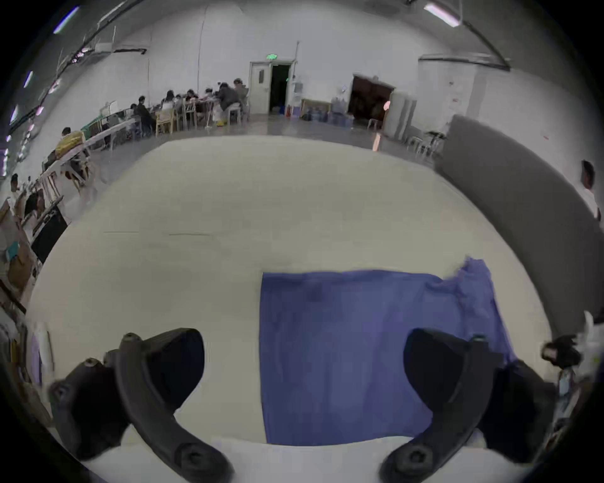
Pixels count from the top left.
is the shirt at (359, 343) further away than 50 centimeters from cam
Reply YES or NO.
NO
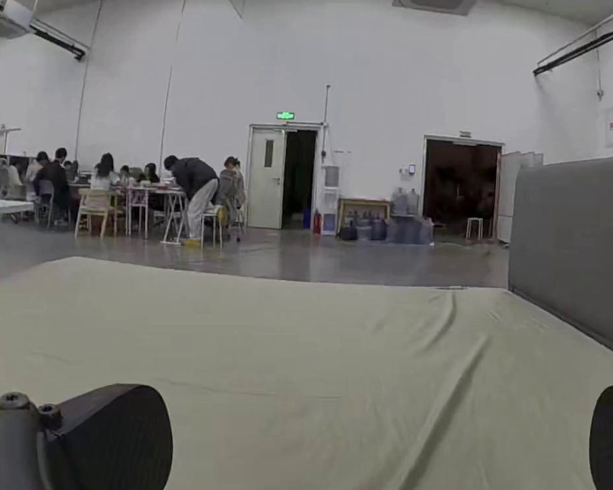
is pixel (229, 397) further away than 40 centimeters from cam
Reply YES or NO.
YES
